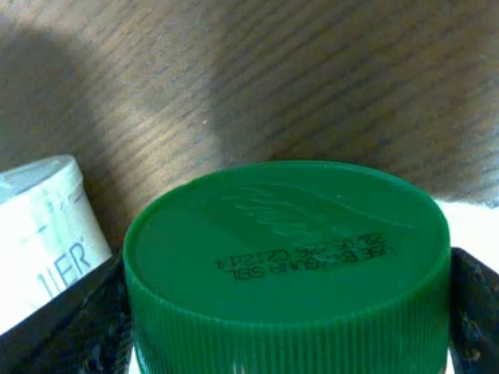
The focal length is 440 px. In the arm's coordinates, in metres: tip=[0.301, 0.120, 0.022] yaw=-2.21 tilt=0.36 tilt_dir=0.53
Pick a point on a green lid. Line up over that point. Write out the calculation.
Green lid: pixel (289, 254)
Where the gripper would land: (323, 217)
Gap right in the image ~ 0.005 m (measured parallel to the ground, though from here the point appears left of the landing spot)
Gap up in the image ~ 0.016 m (measured parallel to the ground, though from here the point appears below the landing spot)
Image right, in the arm's axes = (cos(yaw), sin(yaw)) = (cos(-2.21), sin(-2.21)) = (-0.597, -0.803)
Image up, in the arm's axes = (-sin(yaw), cos(yaw)) = (0.803, -0.597)
Move = gap right * image right + gap up * image up = 0.005 * (-0.597, -0.803) + 0.016 * (0.803, -0.597) = (0.010, -0.014) m
Goal = tip + move = (0.301, 0.120) + (0.010, -0.014) = (0.311, 0.106) m
Length of the move = sqrt(0.010**2 + (-0.014)**2) = 0.017 m
Lined up before moving (within 0.02 m)? 0.017 < 0.02, so yes
